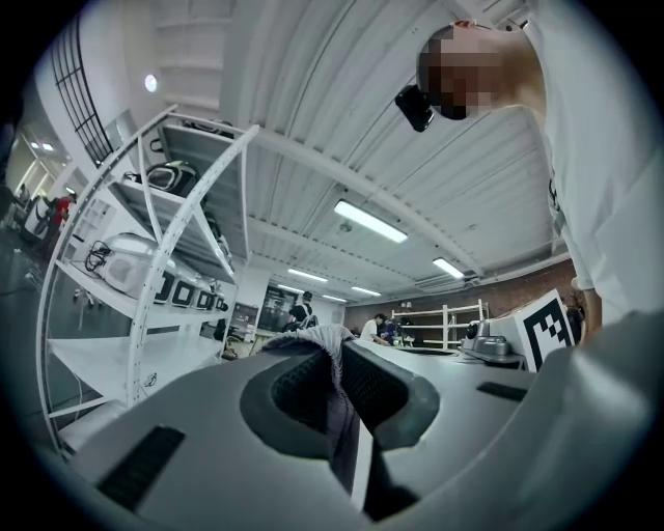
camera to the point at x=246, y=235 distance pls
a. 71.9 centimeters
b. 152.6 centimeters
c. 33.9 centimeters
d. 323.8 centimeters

b

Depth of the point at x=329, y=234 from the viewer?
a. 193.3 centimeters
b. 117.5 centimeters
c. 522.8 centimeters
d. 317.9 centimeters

d

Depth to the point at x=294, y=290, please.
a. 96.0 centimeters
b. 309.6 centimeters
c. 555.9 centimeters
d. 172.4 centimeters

c

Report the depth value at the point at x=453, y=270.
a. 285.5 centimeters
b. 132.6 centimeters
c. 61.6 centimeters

a

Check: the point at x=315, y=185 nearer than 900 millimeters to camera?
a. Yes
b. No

b

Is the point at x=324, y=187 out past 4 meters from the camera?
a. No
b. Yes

a

